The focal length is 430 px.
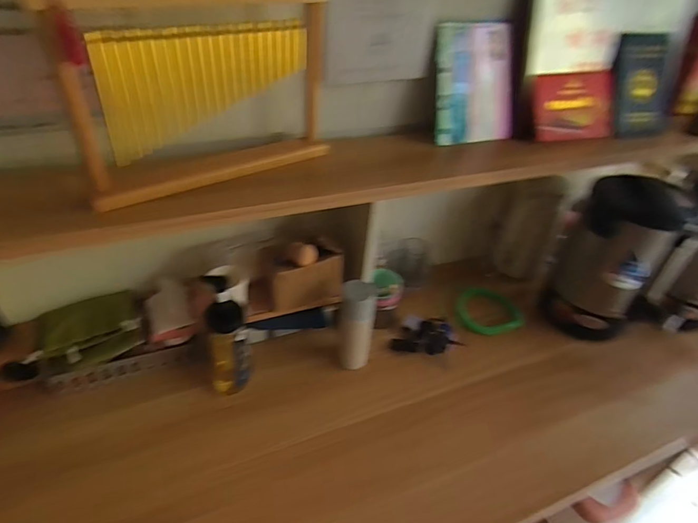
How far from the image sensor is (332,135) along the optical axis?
2.712ft

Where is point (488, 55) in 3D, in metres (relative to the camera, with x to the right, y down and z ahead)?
(0.265, -0.390, 0.805)

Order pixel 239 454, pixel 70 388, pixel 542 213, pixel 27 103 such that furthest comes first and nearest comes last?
pixel 542 213
pixel 239 454
pixel 70 388
pixel 27 103

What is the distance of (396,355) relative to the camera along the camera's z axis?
88.3cm

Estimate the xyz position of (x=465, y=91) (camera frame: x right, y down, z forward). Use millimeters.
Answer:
(224, -327, 819)

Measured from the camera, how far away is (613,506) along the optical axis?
47.71 inches

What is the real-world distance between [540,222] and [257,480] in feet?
2.725

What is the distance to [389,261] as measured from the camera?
3.283ft

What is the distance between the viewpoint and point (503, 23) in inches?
31.18

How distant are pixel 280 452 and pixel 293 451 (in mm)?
27

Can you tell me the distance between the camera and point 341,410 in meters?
0.867

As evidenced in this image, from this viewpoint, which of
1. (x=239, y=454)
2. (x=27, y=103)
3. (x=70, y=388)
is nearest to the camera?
(x=27, y=103)

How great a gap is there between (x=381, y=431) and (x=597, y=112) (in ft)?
2.656

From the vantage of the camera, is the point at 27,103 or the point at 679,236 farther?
the point at 679,236

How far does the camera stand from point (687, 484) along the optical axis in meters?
1.197

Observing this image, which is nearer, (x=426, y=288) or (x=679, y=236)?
(x=679, y=236)

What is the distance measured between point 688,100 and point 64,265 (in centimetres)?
135.8

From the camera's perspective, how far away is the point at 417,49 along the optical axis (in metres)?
0.772

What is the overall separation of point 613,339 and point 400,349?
45.7cm

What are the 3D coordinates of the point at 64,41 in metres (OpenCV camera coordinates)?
(-0.316, -0.245, 0.472)

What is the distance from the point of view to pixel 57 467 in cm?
74.5

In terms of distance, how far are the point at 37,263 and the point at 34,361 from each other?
172 millimetres

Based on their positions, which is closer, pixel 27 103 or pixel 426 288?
pixel 27 103
